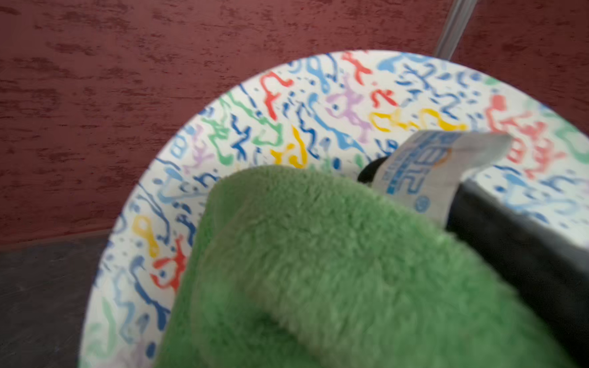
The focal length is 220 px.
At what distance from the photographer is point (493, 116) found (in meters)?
0.12

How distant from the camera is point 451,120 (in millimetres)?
120

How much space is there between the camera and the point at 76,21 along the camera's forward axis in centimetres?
32.2

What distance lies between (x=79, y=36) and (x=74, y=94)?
0.288 feet

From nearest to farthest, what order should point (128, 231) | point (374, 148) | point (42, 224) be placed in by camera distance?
point (128, 231) → point (374, 148) → point (42, 224)

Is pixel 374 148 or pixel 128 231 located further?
pixel 374 148

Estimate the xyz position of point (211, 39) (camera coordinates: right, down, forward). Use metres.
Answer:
(-0.145, -0.238, 0.389)

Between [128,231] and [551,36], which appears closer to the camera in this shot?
[128,231]

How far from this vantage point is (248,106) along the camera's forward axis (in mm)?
128

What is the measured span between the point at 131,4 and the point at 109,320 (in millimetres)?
421

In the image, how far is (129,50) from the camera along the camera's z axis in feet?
1.18

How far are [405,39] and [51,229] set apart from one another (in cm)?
89.5

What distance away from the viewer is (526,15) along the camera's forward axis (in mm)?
436

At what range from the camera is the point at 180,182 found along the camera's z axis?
0.381ft

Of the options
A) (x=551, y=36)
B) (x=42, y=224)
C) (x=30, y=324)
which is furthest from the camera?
(x=42, y=224)

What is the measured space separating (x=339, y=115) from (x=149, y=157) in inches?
18.77

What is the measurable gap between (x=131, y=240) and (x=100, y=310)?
2.7 centimetres

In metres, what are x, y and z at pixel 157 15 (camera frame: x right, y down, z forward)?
(-0.214, -0.247, 0.348)

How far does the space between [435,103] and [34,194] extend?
662 millimetres

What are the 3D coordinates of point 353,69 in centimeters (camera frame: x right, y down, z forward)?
(3.4, -6.3, 12.9)

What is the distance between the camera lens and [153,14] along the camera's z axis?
34.6 cm

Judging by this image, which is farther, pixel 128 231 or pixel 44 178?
pixel 44 178

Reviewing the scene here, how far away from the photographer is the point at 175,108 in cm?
43.5
